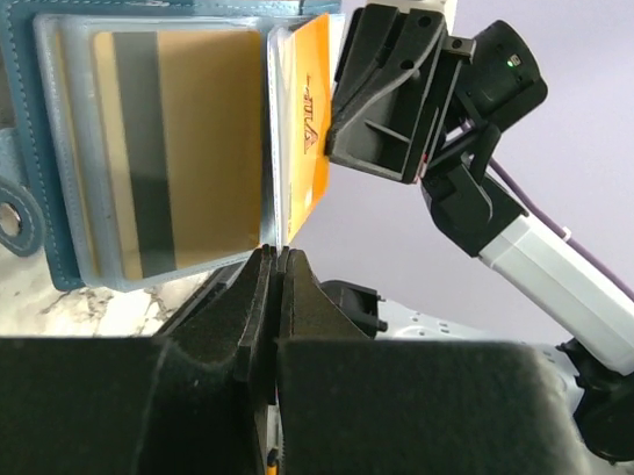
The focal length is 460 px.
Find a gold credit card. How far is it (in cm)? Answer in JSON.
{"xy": [179, 91], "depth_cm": 13.5}
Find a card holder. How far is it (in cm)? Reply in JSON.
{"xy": [20, 167], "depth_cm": 14.3}
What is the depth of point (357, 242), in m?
0.751
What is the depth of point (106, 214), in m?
0.140
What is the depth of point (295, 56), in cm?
14.7
